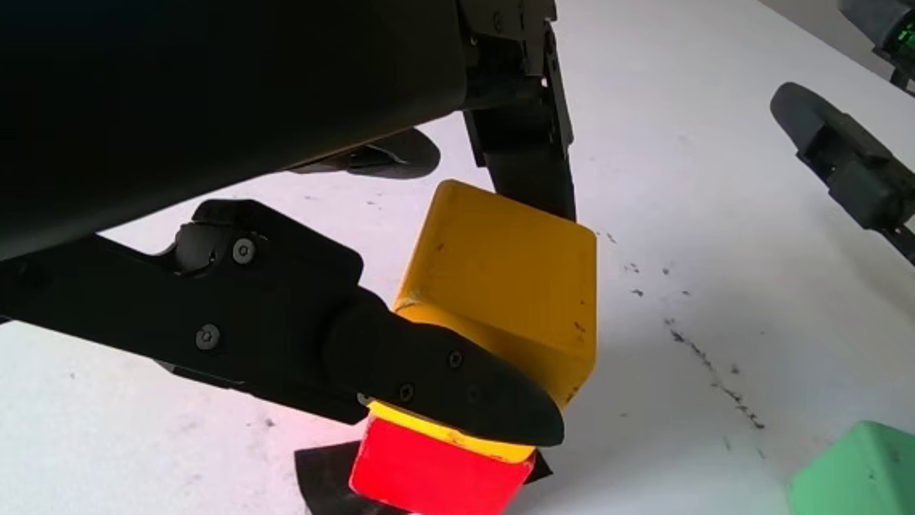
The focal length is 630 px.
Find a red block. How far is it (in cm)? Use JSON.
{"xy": [410, 470], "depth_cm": 16.9}
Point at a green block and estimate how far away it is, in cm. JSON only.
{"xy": [857, 501], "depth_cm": 19.8}
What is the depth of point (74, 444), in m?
0.182
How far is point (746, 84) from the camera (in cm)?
50.1
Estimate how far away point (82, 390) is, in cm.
19.3
